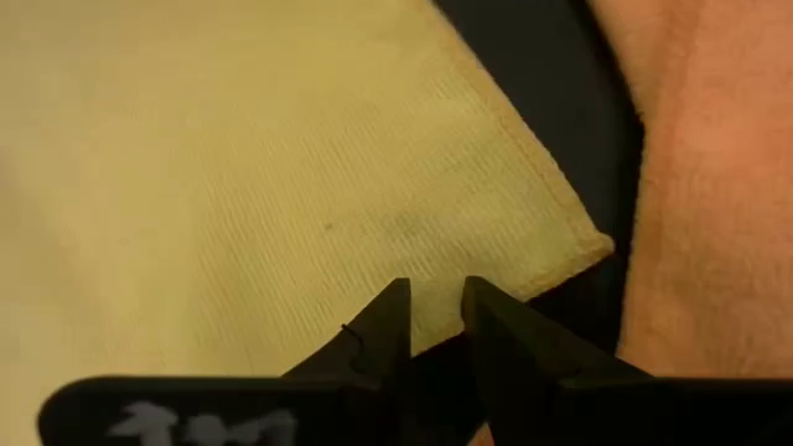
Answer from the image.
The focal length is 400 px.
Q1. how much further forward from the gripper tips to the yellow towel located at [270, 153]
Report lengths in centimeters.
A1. 3.2 cm

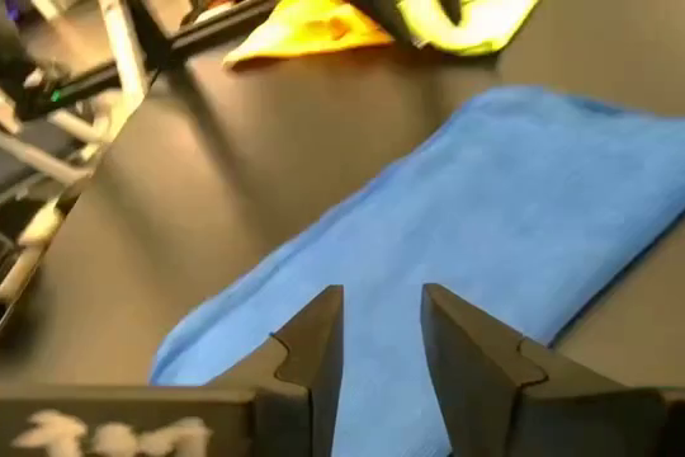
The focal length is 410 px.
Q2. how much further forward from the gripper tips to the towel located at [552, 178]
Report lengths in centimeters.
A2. 11.0 cm

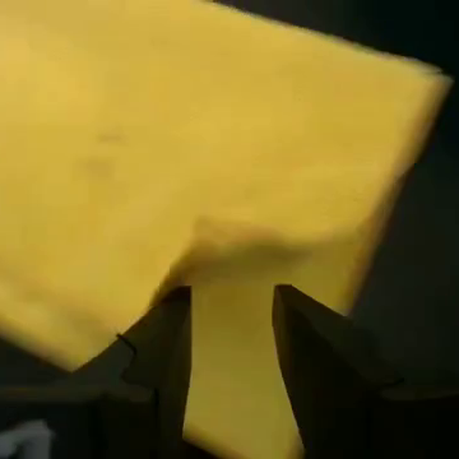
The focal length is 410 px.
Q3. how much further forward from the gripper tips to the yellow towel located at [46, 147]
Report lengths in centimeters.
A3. 6.4 cm

